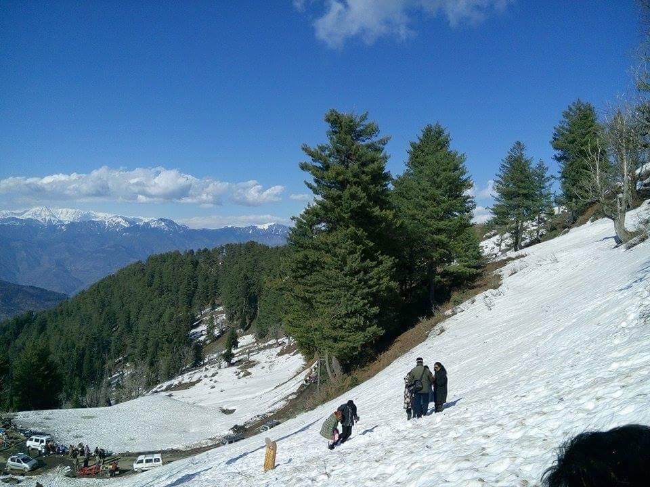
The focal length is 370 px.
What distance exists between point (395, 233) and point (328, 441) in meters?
15.5

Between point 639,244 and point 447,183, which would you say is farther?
point 447,183

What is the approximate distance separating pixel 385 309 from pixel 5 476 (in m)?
24.1

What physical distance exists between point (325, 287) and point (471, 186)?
13.5 m

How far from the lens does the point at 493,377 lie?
1048cm

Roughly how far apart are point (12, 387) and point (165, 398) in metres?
31.4

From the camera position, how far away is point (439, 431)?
771 cm

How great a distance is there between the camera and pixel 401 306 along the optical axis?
2883cm

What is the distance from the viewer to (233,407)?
144 feet

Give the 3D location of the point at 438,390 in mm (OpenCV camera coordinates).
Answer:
(2893, 3757, 9406)

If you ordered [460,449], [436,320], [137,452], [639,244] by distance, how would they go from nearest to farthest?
1. [460,449]
2. [639,244]
3. [436,320]
4. [137,452]

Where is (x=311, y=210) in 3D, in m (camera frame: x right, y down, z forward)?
(-0.78, -1.98, 21.78)

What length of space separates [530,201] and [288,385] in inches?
1295

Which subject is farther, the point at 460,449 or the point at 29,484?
the point at 29,484

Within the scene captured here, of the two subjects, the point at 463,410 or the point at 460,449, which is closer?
the point at 460,449

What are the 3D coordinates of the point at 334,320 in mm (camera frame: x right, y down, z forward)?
(544, 4298, 20438)

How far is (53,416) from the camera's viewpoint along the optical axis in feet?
111

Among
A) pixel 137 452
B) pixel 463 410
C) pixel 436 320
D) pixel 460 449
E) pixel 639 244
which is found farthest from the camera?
pixel 137 452

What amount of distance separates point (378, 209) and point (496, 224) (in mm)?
23410

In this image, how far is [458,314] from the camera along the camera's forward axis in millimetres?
21391

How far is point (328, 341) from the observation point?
811 inches

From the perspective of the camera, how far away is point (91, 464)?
79.1 ft

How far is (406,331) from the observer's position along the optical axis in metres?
24.6
